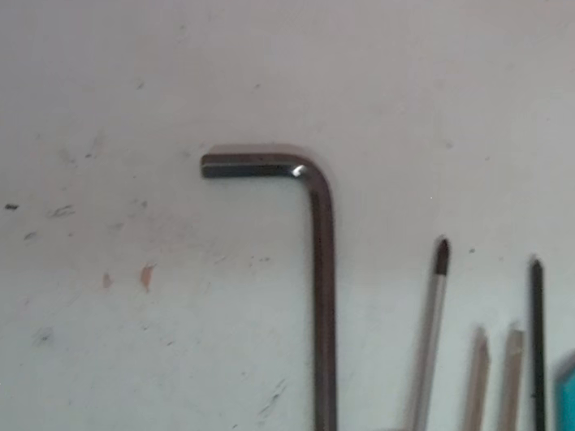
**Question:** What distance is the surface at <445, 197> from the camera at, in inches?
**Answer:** Around 7.9 in.

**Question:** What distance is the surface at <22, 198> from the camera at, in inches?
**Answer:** Around 8.3 in.

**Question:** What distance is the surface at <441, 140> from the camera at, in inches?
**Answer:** Around 8.0 in.

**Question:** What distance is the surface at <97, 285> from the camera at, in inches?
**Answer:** Around 8.1 in.

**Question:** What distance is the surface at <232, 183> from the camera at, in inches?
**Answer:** Around 8.1 in.

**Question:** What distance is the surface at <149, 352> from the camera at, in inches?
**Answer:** Around 8.0 in.

